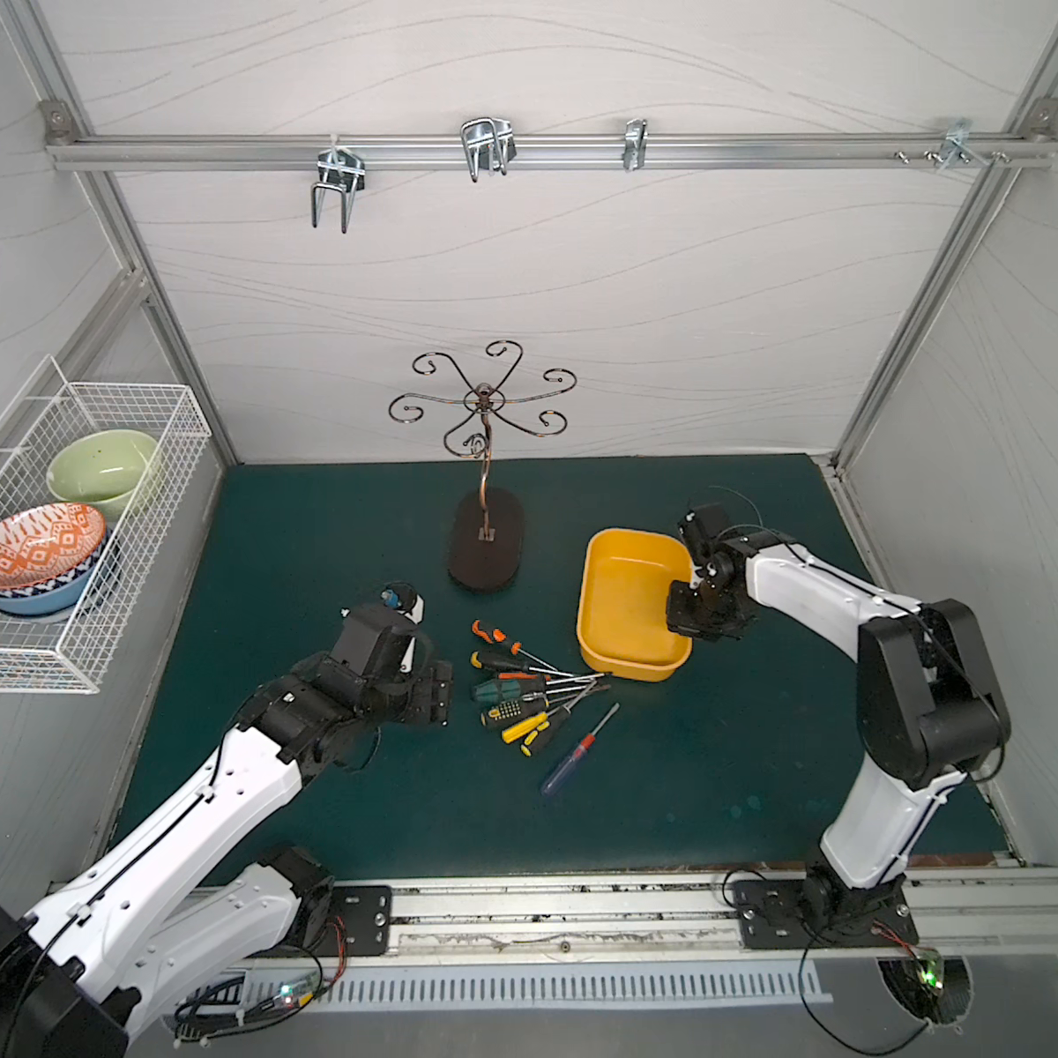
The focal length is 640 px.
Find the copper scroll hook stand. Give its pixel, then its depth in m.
(470, 436), 0.798 m
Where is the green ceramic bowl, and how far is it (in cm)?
(104, 468), 75.0 cm
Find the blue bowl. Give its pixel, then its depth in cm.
(60, 594), 58.3 cm
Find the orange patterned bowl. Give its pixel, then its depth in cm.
(55, 539), 65.7 cm
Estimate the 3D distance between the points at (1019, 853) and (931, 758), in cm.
54.8
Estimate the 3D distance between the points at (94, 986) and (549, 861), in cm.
51.5
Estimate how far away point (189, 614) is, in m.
1.021
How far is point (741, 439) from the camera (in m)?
1.239
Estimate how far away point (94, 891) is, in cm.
42.2
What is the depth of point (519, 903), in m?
0.774
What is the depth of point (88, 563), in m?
0.602
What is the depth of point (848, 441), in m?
1.218
